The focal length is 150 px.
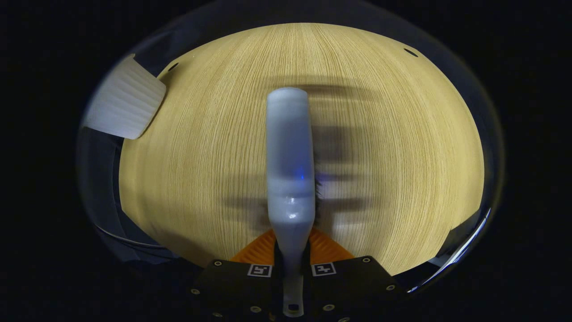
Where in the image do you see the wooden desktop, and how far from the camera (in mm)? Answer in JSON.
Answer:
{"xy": [201, 134], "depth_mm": 199}

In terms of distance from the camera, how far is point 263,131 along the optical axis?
0.19 metres

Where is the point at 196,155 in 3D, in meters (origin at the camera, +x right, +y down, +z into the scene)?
(-0.143, -0.016, 0.194)

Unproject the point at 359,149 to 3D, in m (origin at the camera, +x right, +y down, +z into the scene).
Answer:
(0.092, -0.022, 0.166)

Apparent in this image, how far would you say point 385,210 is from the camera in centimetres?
14.9

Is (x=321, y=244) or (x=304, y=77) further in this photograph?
(x=304, y=77)

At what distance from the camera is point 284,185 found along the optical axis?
0.343 ft

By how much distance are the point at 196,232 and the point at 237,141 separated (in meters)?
0.19

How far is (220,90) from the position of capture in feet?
0.69

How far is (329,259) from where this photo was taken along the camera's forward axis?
81 millimetres

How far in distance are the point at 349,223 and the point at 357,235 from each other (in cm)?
2.7

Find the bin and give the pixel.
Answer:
(123, 105)

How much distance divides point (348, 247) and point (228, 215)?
173 mm

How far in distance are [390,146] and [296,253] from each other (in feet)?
0.61

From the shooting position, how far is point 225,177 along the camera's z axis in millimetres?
184

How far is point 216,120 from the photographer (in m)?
0.20

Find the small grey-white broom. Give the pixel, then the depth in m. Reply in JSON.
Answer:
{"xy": [289, 156], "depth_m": 0.106}

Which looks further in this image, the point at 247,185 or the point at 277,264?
the point at 247,185

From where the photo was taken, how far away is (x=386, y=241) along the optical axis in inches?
5.55

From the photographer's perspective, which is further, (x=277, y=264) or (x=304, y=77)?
(x=304, y=77)
